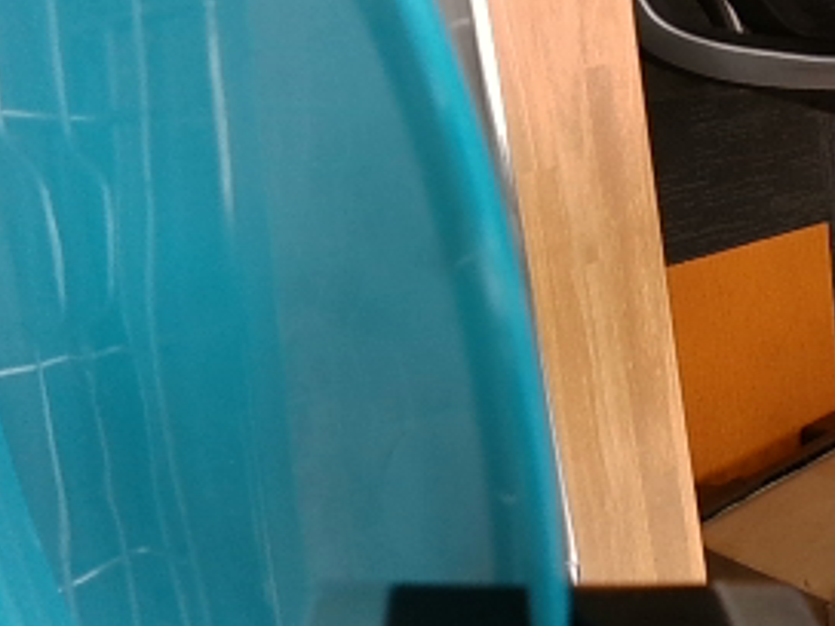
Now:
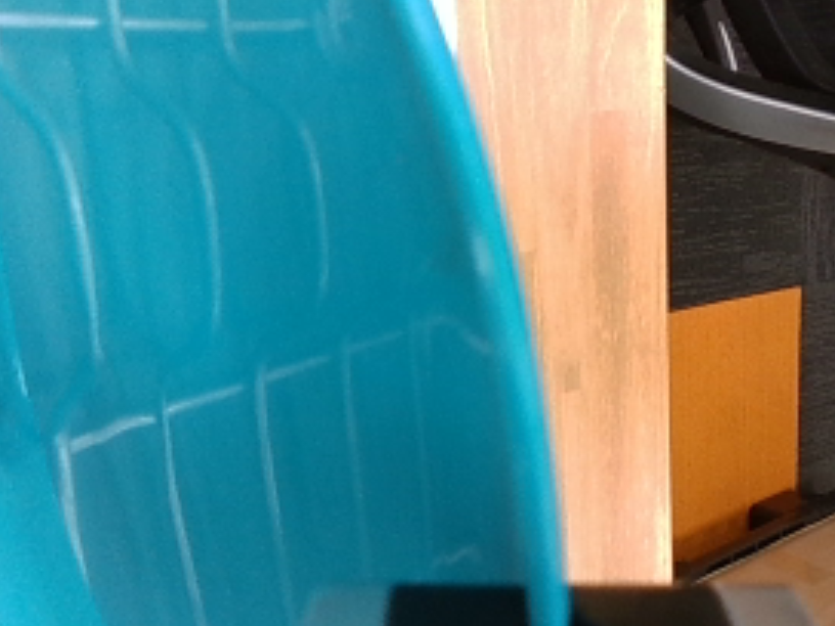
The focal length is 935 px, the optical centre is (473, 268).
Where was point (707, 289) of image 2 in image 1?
[738, 232]
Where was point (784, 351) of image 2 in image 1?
[818, 282]
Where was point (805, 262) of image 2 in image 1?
[829, 198]
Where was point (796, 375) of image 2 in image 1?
[832, 304]
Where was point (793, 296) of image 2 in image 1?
[821, 231]
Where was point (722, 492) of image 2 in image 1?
[772, 416]
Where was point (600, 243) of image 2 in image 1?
[601, 159]
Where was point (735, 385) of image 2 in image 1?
[774, 317]
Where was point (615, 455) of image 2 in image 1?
[629, 308]
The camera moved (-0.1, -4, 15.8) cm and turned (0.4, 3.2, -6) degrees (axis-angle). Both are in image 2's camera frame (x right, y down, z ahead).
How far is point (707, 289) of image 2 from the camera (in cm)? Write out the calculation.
Same point in image 1: (738, 232)
Lens distortion: small
Without the rotation = (738, 232) rotated by (-0.4, -3.2, 6) degrees = (684, 264)
Disparity in y = 264 - 289 = -25 px
Pixels from centre = 264 - 268 = -4 px
Depth = (focal length · move down - pixels from centre · move ahead) / disparity = (935 · (-4) - (-4) · 15.8) / (-25) = (-3740 - (-63.2)) / (-25) = -3676.8 / (-25) = 147.1 cm
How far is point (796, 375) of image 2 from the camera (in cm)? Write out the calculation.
Same point in image 1: (832, 304)
Lens distortion: small
Without the rotation = (832, 304) rotated by (-0.4, -3.2, 6) degrees = (768, 344)
Disparity in y = 344 - 375 = -31 px
Pixels from centre = 344 - 268 = 76 px
Depth = (focal length · move down - pixels from centre · move ahead) / disparity = (935 · (-4) - 76 · 15.8) / (-31) = (-3740 - 1200.8) / (-31) = -4940.8 / (-31) = 159.4 cm
